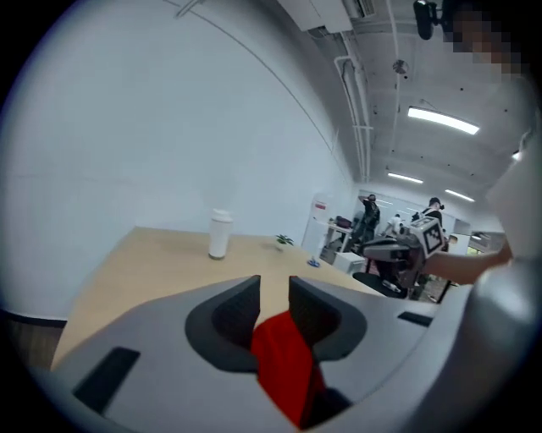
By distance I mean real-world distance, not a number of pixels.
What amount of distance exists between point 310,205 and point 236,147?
4.863 feet

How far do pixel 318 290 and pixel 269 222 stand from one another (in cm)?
124.0

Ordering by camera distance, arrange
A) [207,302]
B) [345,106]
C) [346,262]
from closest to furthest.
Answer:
1. [207,302]
2. [346,262]
3. [345,106]

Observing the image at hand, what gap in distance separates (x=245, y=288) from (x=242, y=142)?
0.959m

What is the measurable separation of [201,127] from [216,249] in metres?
0.680

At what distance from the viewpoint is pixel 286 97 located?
978 mm

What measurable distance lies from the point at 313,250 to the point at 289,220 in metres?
0.786

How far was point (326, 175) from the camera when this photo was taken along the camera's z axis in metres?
2.172

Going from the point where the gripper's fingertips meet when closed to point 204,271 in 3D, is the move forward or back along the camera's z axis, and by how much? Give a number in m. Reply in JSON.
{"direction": "forward", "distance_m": 0.275}

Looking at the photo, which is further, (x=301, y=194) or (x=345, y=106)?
(x=345, y=106)

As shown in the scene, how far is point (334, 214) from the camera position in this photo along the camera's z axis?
11.036ft

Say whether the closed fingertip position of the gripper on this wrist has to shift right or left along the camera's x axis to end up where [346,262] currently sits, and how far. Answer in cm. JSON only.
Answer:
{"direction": "right", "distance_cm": 97.9}

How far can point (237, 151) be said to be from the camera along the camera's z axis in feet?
2.708

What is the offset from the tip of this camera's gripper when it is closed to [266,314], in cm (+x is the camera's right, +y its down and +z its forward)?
(-2.6, 20.6, 17.6)

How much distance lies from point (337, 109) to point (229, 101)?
242.2 centimetres

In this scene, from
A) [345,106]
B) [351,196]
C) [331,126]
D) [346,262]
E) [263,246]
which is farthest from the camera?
[351,196]

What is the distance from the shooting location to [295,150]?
1.323 meters

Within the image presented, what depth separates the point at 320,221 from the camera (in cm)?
199.1

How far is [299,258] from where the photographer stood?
70.0 cm

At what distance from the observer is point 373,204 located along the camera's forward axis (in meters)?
2.515

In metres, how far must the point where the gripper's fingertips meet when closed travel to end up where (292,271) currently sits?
0.483

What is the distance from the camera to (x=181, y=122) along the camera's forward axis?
50.5 centimetres

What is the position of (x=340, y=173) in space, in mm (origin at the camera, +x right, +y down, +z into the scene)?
(1631, -1017, 2839)

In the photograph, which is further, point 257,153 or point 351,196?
point 351,196

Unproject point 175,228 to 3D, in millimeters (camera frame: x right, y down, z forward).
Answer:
(-576, 80, 651)

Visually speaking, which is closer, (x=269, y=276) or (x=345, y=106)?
(x=269, y=276)

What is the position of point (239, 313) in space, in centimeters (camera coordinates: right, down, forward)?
(-2.5, 7.3, 8.0)
